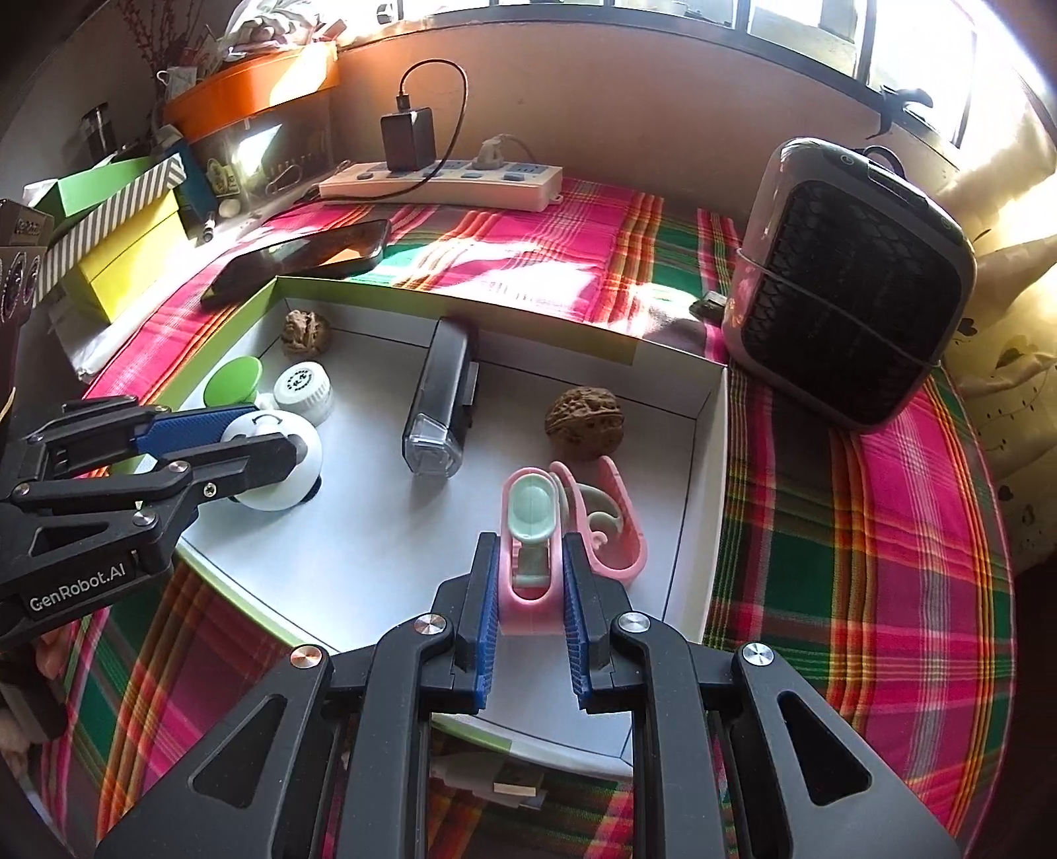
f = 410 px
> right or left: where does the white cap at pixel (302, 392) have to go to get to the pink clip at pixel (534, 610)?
Right
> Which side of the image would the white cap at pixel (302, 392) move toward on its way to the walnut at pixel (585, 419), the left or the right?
Right
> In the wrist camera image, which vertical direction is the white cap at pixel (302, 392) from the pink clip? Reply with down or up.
Up
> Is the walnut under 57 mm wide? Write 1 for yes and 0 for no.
1
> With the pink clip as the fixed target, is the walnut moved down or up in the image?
Down
